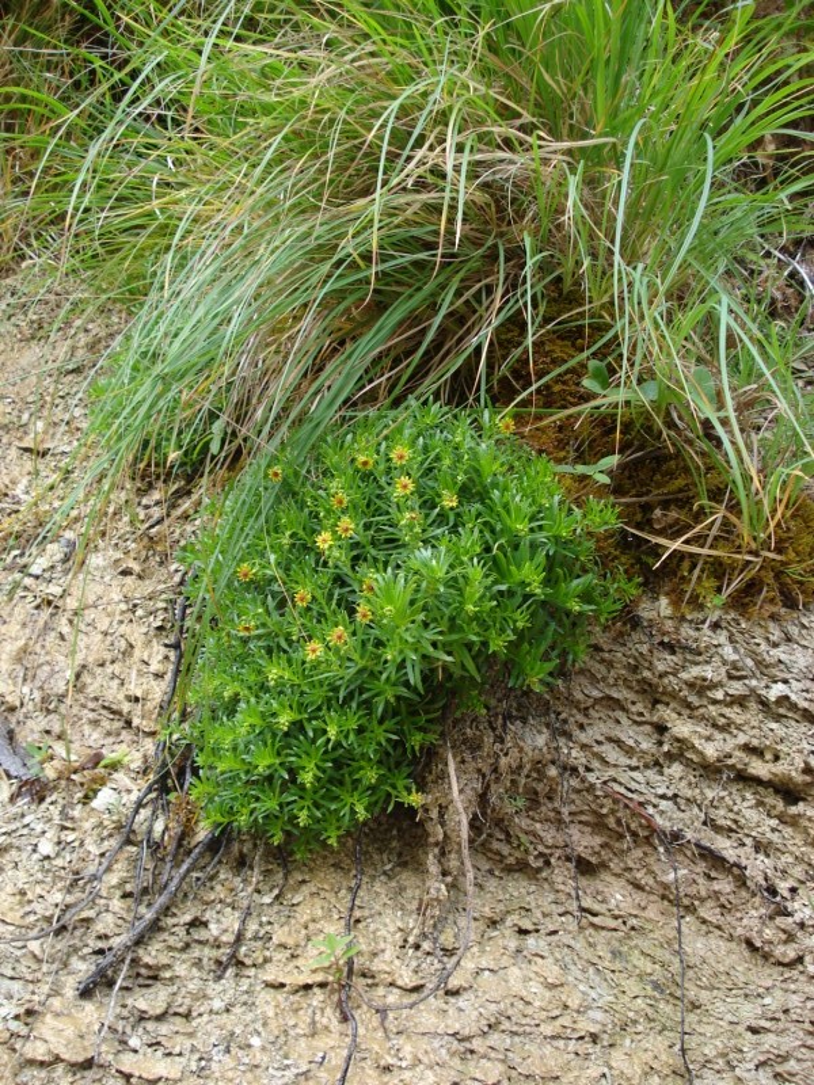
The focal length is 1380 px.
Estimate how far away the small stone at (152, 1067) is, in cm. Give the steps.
Endpoints: (113, 1062), (182, 1074)
Real span ~ 3.3 cm
Span in pixels = sqrt((182 - 113)**2 + (1074 - 1062)**2) = 70 px
Depth = focal length * real span / span in pixels = 1380 * 3.3 / 70 = 65.1 cm
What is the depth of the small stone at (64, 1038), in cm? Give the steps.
Endpoints: (24, 1044), (95, 1044)
Real span ~ 3.4 cm
Span in pixels = 95 - 24 = 71 px
Depth = focal length * real span / span in pixels = 1380 * 3.4 / 71 = 66.1 cm
